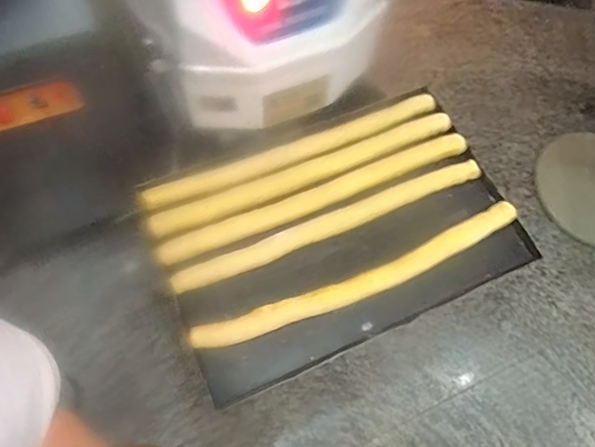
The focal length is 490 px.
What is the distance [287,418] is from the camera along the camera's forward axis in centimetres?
122.0

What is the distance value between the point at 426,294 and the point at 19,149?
0.750 metres

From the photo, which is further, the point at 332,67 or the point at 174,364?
the point at 174,364

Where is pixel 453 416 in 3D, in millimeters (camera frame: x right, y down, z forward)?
(398, 493, 1245)

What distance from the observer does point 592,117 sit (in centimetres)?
155.3

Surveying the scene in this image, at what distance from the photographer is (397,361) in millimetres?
1279

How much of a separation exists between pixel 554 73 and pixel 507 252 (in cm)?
113.4

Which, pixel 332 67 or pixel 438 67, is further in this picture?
pixel 438 67

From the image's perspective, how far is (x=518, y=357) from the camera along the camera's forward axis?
130.1 cm

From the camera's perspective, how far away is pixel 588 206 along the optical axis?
1.552m

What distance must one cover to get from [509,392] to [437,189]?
711 millimetres

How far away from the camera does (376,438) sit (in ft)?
3.995

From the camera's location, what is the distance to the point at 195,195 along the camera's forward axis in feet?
2.689

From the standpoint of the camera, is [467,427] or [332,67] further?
[467,427]

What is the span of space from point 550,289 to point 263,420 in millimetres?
875

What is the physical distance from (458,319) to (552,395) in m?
0.296

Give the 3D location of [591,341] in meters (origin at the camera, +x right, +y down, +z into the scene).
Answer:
(0.807, 0.324, 1.335)

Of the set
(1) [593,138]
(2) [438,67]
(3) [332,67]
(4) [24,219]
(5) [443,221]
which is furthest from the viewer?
(2) [438,67]

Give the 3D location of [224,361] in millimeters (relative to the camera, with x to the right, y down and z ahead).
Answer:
(-112, 210, 744)

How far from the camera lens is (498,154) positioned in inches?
60.78

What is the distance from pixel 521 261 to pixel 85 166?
0.805m

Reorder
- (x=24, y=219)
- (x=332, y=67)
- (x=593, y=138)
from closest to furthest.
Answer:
(x=332, y=67), (x=24, y=219), (x=593, y=138)

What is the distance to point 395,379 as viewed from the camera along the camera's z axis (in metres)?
1.263
